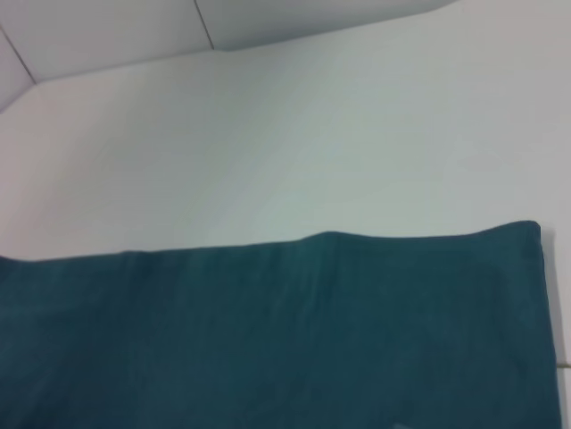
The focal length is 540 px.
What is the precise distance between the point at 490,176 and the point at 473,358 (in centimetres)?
19.1

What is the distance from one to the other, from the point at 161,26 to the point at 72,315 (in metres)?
0.610

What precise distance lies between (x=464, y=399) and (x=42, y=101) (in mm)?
920

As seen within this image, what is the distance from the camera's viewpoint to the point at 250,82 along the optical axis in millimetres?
784

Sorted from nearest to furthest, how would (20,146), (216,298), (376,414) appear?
(376,414)
(216,298)
(20,146)

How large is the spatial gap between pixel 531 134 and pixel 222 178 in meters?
0.314

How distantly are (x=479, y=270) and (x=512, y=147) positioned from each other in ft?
0.517

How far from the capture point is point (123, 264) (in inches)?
20.62

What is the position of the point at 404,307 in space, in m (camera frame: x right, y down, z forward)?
(0.081, 0.064, 0.384)

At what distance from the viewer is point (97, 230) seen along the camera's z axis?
1.940 feet

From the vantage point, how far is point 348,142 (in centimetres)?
58.1

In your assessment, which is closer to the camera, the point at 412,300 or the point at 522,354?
the point at 522,354

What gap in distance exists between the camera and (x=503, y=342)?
0.341m

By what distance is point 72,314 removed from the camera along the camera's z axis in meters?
0.486

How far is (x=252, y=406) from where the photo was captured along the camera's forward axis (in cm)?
36.0

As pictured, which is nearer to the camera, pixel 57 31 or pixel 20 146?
pixel 20 146

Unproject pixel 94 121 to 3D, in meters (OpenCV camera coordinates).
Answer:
(-0.304, -0.148, 0.841)

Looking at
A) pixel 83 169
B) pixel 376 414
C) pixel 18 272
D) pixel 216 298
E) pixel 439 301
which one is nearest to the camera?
pixel 376 414

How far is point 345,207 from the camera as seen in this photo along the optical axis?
495 millimetres

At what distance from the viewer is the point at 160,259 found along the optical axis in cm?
51.4

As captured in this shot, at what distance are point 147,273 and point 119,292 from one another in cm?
2.9

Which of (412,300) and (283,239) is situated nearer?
(412,300)

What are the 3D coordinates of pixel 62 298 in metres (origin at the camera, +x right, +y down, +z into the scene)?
(-0.213, 0.076, 0.509)
